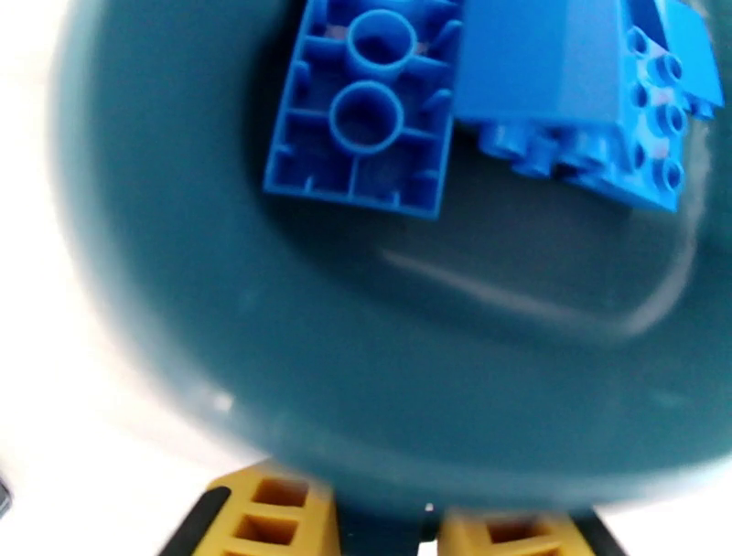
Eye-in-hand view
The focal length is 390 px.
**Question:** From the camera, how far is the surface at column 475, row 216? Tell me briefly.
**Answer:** About 9.5 cm.

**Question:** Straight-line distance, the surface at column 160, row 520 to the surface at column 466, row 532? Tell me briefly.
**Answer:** Roughly 11.8 cm.

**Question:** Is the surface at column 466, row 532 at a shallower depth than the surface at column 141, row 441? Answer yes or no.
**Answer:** yes

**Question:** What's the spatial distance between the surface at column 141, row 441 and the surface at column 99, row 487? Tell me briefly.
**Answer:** Just about 4.2 cm.

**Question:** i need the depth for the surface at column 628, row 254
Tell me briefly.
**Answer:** 10.2 cm, roughly.

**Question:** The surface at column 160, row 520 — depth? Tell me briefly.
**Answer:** The surface at column 160, row 520 sits about 10.0 cm away.

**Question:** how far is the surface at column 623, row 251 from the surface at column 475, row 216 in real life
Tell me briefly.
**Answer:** The distance is about 5.3 cm.

